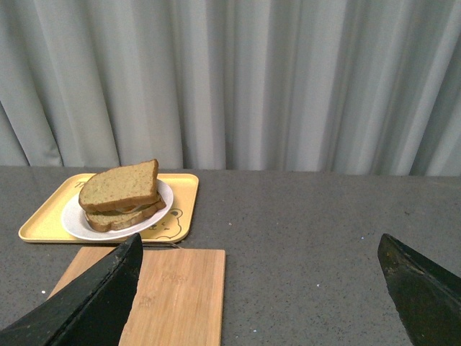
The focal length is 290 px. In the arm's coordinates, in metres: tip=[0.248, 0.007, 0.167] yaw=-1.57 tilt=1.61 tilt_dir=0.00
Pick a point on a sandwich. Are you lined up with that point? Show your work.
Sandwich: at (119, 197)
Going straight down, the gripper lands: below the picture
Error right in the picture ≈ -0.205 m
Error up in the picture ≈ 0.337 m
Picture right, in the arm's axes = (cos(yaw), sin(yaw)) = (cos(-1.57), sin(-1.57)) = (0.001, -1.000)
Picture up, in the arm's axes = (-sin(yaw), cos(yaw)) = (1.000, 0.001)
Move = error right * picture right + error up * picture up = -0.205 * (0.001, -1.000) + 0.337 * (1.000, 0.001) = (0.337, 0.205) m
Goal = tip + move = (0.248, 0.007) + (0.337, 0.205) = (0.585, 0.212) m
Distance to move = sqrt(0.337^2 + 0.205^2) = 0.394 m
Lined up (within 0.02 m)? 0.394 >= 0.02, so no
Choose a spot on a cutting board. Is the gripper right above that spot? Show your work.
Cutting board: at (176, 310)
Going straight down, the gripper lands: below the picture
Error right in the picture ≈ -0.086 m
Error up in the picture ≈ 0.169 m
Picture right, in the arm's axes = (cos(yaw), sin(yaw)) = (cos(-1.57), sin(-1.57)) = (0.001, -1.000)
Picture up, in the arm's axes = (-sin(yaw), cos(yaw)) = (1.000, 0.001)
Move = error right * picture right + error up * picture up = -0.086 * (0.001, -1.000) + 0.169 * (1.000, 0.001) = (0.169, 0.086) m
Goal = tip + move = (0.248, 0.007) + (0.169, 0.086) = (0.417, 0.093) m
Distance to move = sqrt(0.169^2 + 0.086^2) = 0.190 m
Lined up (within 0.02 m)? 0.190 >= 0.02, so no
